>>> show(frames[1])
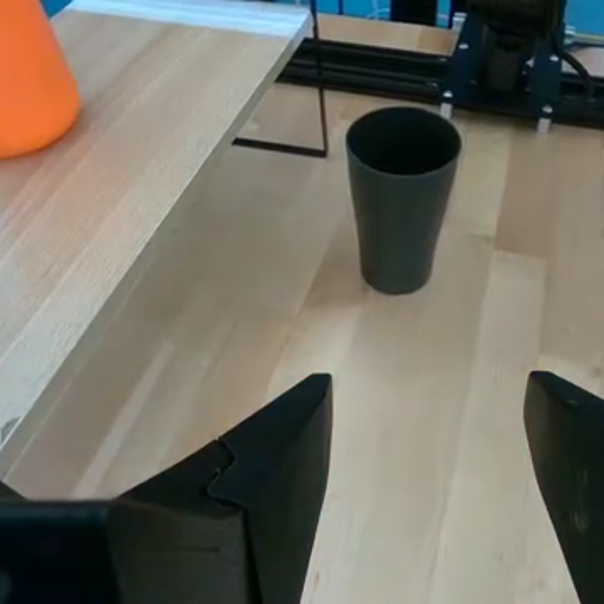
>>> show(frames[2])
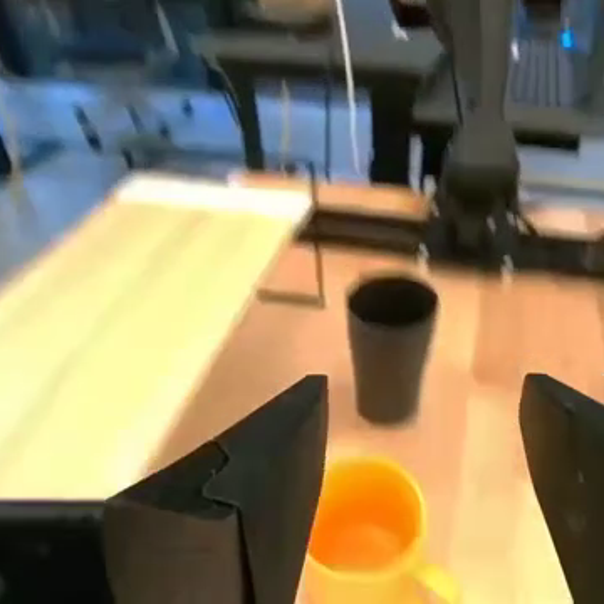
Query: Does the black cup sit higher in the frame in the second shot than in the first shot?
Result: No
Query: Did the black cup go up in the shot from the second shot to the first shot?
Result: Yes
